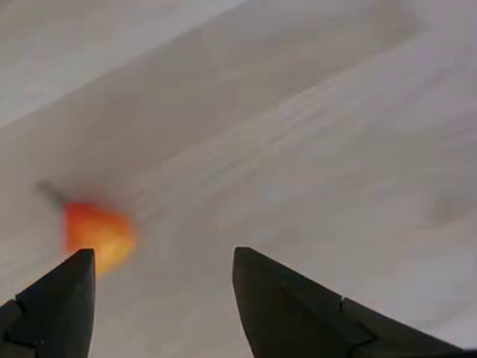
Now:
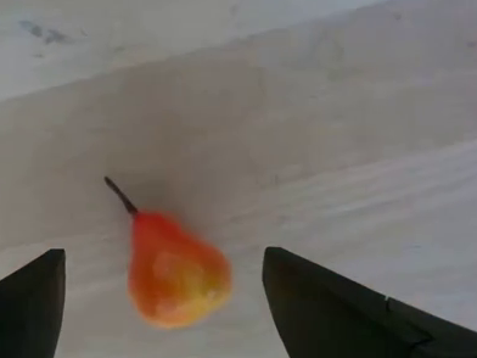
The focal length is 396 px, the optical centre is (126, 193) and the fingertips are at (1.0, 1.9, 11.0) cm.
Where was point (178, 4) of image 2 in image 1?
[66, 57]
